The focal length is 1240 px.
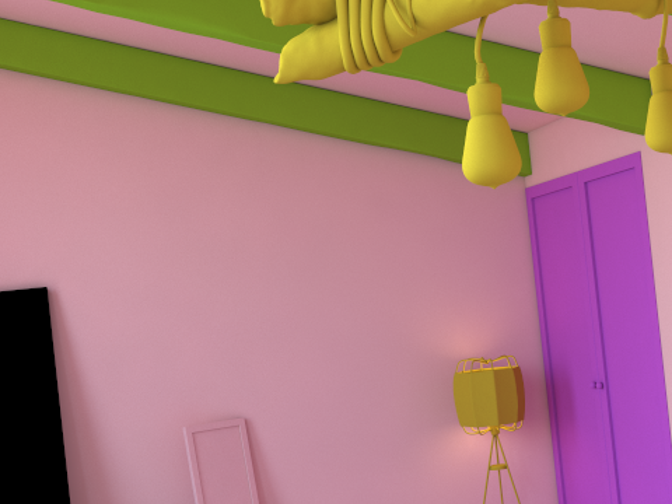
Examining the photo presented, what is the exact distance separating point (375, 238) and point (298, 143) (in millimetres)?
788

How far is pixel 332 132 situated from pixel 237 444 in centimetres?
206

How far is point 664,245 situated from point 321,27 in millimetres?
4723

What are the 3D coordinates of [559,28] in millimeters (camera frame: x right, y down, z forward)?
(408, -407, 2260)

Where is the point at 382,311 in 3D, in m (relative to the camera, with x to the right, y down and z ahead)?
(0.31, 0.39, 8.09)

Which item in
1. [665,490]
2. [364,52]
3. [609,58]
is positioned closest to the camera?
[364,52]

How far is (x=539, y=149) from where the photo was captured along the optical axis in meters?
8.11

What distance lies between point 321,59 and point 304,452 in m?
5.90

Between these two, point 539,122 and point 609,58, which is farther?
point 539,122

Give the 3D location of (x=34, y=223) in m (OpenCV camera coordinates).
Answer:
(-1.80, -0.17, 7.64)

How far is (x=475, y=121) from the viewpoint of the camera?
82.5 inches

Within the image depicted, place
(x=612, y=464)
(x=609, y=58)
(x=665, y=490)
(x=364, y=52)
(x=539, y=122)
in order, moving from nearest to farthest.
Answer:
1. (x=364, y=52)
2. (x=609, y=58)
3. (x=665, y=490)
4. (x=612, y=464)
5. (x=539, y=122)

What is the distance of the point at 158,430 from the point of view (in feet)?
25.3

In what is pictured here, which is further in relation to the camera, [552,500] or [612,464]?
[552,500]

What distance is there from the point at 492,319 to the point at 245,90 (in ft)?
7.24

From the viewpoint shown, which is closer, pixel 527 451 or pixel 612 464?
pixel 612 464

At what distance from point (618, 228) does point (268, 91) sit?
7.74 feet

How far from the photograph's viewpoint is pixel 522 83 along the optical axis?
6.43 m

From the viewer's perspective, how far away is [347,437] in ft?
26.2

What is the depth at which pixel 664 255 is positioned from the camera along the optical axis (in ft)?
21.7

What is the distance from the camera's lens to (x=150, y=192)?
7.81 m

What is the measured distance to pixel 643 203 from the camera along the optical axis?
6.77 m

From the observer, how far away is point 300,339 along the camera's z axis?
7.96 m
